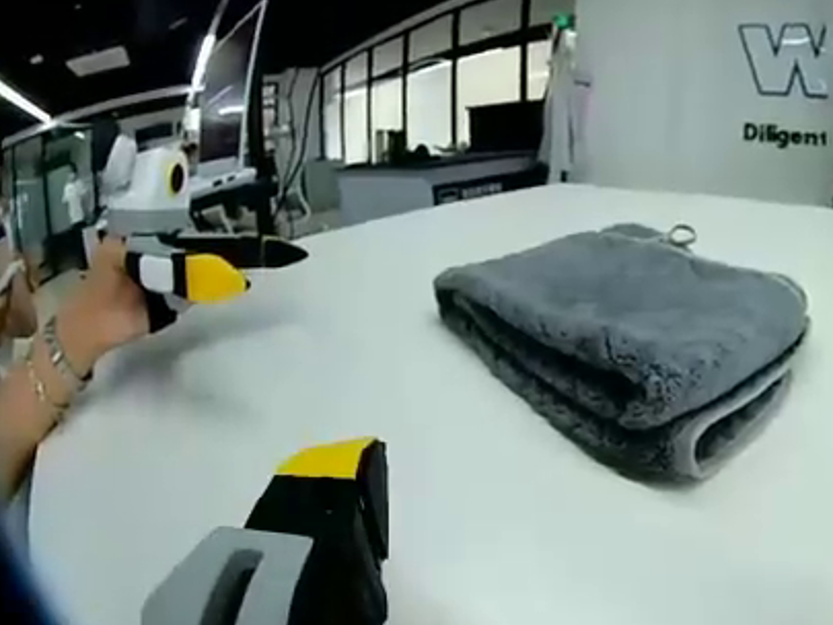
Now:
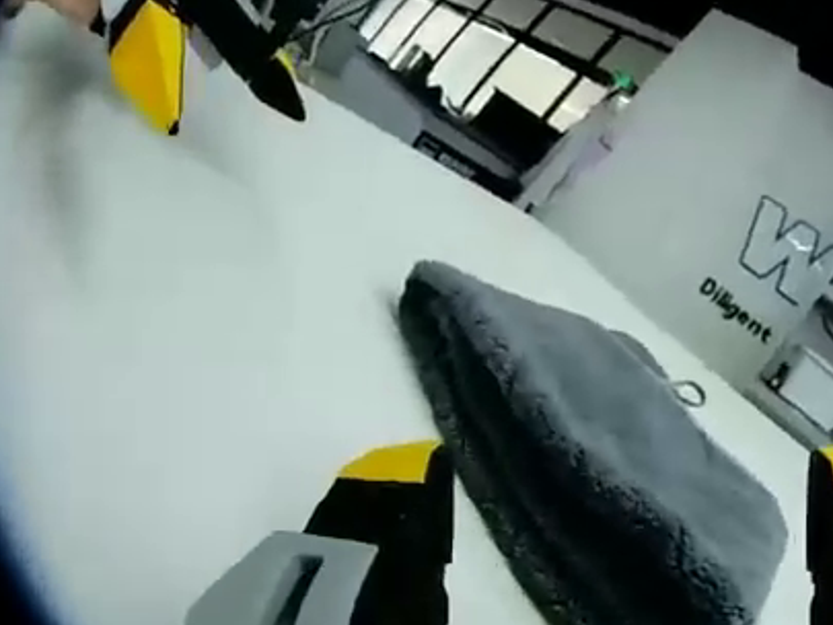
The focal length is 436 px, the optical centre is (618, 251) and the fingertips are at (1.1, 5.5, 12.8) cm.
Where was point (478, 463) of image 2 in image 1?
[520, 376]
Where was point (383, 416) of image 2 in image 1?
[451, 387]
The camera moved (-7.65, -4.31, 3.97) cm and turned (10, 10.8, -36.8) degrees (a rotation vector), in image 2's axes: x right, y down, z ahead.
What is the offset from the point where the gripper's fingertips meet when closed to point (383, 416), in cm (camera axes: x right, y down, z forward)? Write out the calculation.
Same point in image 1: (451, 387)
Lens distortion: too large to triangulate
Depth ≈ 19.4 cm
Right of the camera ≈ -12.4 cm
Down from the camera ≈ 8.7 cm
Offset = (right, down, depth) - fingertips = (-12.4, 8.7, 19.4) - (1.1, 5.5, 12.8) = (-13.5, 3.2, 6.6) cm
Between the fingers? no
